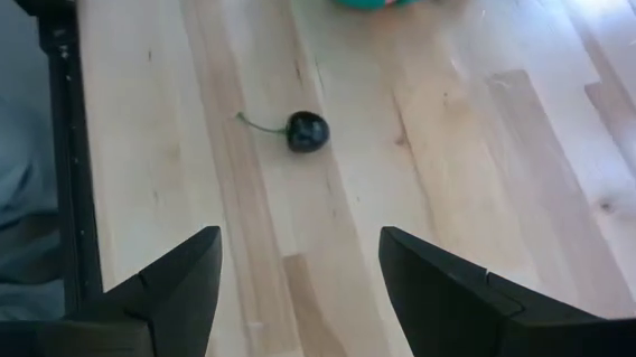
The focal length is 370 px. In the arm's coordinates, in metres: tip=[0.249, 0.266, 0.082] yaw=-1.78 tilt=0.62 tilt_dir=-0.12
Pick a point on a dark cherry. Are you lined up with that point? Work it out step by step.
Dark cherry: at (308, 131)
Where the gripper would land if lowered vertically: (306, 258)
Offset right in the picture ~ 0.002 m
Offset up in the picture ~ 0.067 m
Picture right, in the arm's axes = (cos(yaw), sin(yaw)) = (cos(-1.78), sin(-1.78)) = (-0.208, -0.978)
Picture up, in the arm's axes = (-sin(yaw), cos(yaw)) = (0.978, -0.208)
Move = offset right * picture right + offset up * picture up = 0.002 * (-0.208, -0.978) + 0.067 * (0.978, -0.208) = (0.065, -0.016) m
Goal = tip + move = (0.249, 0.266) + (0.065, -0.016) = (0.314, 0.250) m
Length of the move = sqrt(0.065**2 + (-0.016)**2) = 0.067 m
Lined up (within 0.02 m)? 0.067 >= 0.02, so no
